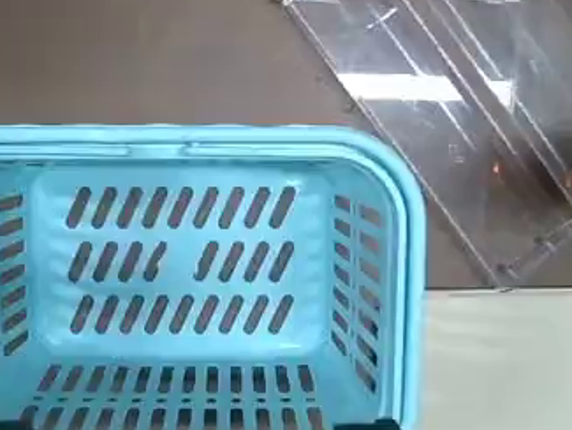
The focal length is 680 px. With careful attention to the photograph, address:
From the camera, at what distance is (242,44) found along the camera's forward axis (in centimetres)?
56.9

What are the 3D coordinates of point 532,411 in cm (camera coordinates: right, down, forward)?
(22.1, 17.7, 62.9)

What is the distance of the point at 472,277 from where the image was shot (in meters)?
0.611

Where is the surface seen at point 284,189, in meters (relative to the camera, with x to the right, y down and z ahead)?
(-0.002, -0.022, 0.585)

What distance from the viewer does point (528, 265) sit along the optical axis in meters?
0.613

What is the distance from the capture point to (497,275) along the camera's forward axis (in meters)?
0.612

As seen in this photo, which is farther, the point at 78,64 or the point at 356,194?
the point at 78,64

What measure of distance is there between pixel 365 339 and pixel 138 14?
1.045 feet

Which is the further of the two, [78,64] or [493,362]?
[493,362]

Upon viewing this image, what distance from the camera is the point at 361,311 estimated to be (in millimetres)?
497

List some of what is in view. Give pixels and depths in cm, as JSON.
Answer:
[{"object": "turquoise shopping basket", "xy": [162, 152], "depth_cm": 40.7}]

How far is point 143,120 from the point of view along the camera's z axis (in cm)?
57.1

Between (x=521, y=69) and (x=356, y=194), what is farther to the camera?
(x=521, y=69)

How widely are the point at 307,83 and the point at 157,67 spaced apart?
0.414 ft

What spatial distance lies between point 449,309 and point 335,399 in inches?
6.16

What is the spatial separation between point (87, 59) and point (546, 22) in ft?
1.263

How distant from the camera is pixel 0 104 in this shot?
559 millimetres

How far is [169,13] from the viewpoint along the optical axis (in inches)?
22.07
